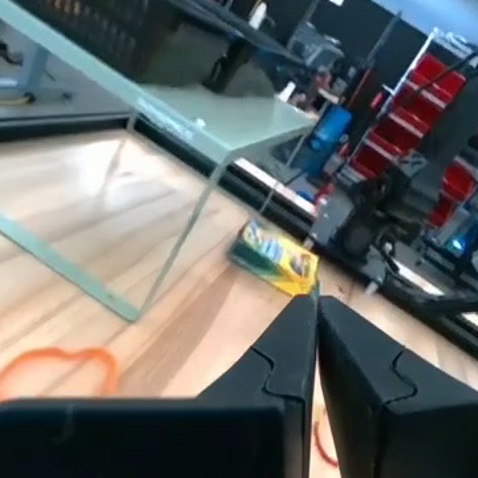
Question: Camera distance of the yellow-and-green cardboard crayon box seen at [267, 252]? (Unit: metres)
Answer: I'd estimate 0.475 metres.

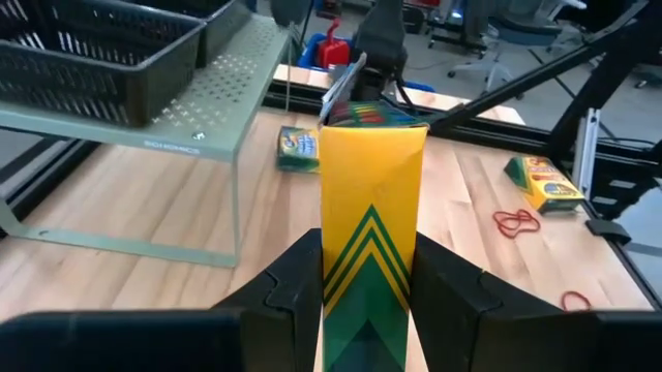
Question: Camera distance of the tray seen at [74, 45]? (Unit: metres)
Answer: I'd estimate 0.299 metres.

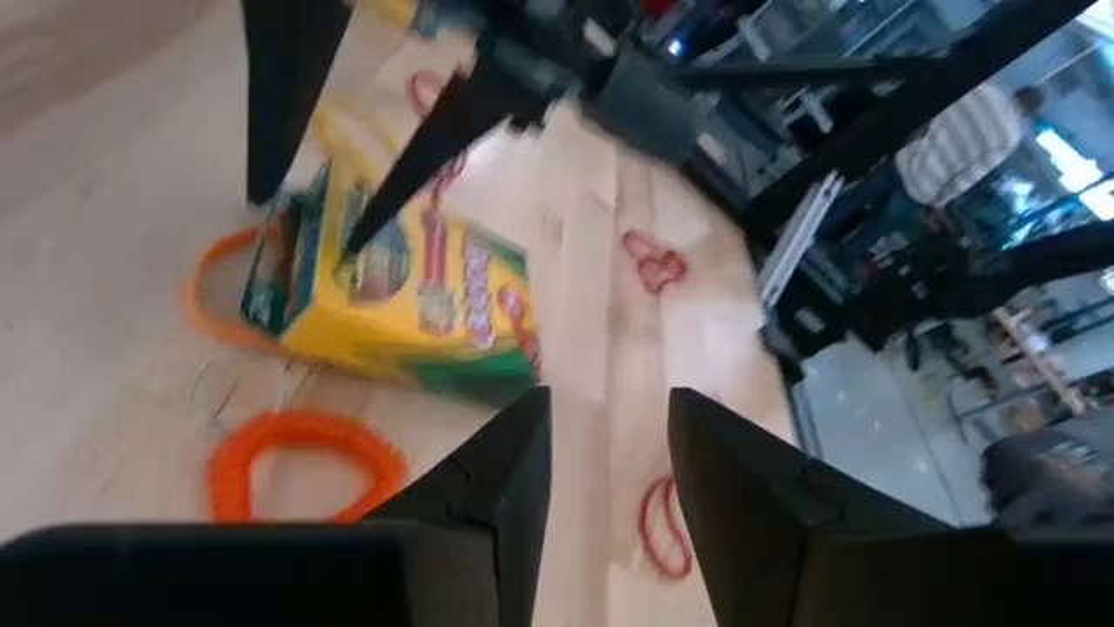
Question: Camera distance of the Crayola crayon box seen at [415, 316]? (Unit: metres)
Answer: I'd estimate 0.194 metres.

